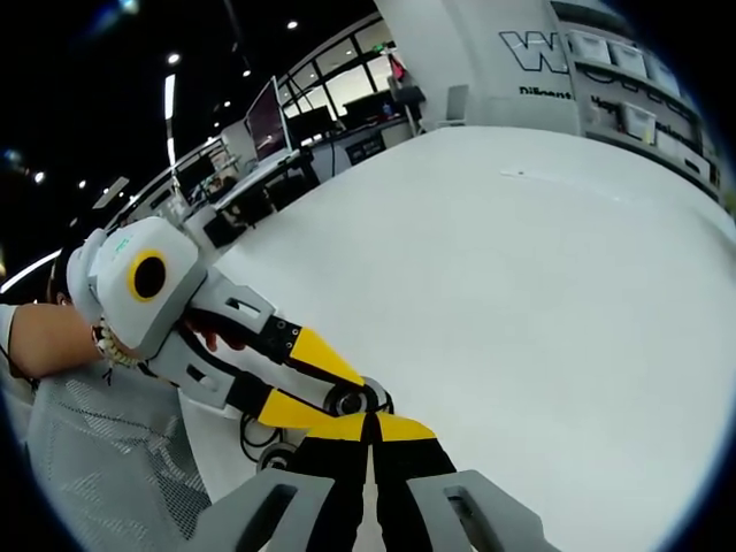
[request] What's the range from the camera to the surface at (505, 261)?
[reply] about 8in
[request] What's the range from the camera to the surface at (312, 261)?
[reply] about 12in
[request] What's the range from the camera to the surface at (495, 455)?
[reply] about 4in
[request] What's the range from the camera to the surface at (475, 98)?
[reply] about 52in
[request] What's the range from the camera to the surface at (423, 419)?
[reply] about 5in
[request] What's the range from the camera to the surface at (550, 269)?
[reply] about 7in
